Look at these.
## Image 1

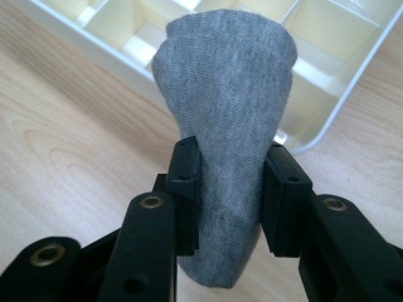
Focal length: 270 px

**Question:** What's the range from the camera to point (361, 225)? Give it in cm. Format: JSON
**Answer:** {"result_cm": 6.0}

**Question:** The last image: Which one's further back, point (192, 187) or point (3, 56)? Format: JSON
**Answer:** {"result": "point (3, 56)"}

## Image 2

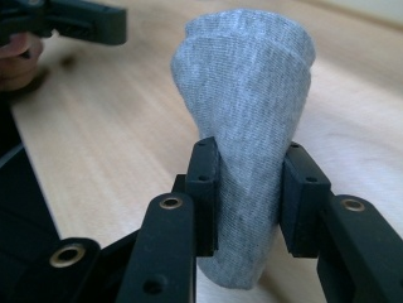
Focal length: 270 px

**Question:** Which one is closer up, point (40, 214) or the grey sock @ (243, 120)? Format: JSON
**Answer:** {"result": "grey sock @ (243, 120)"}

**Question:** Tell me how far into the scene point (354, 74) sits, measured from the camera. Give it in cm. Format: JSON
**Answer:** {"result_cm": 14.5}

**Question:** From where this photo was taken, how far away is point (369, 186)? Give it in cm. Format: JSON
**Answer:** {"result_cm": 11.3}

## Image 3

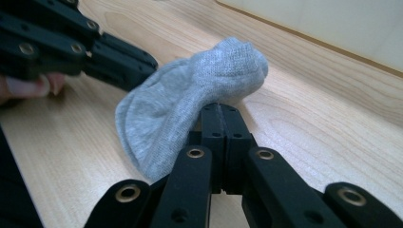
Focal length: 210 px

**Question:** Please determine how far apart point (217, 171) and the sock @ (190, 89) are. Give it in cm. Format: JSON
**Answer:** {"result_cm": 3.7}

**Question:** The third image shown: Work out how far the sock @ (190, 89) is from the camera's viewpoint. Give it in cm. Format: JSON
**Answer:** {"result_cm": 9.2}

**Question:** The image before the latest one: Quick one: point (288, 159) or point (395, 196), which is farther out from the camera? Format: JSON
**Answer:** {"result": "point (395, 196)"}

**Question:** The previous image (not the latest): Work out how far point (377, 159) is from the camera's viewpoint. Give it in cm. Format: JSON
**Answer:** {"result_cm": 11.7}

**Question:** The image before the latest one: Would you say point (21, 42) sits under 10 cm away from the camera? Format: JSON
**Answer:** {"result": false}

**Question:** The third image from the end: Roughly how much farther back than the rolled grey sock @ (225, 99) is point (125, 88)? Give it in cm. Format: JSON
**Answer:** {"result_cm": 15.5}

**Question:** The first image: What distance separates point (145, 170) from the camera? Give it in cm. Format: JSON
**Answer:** {"result_cm": 21.8}

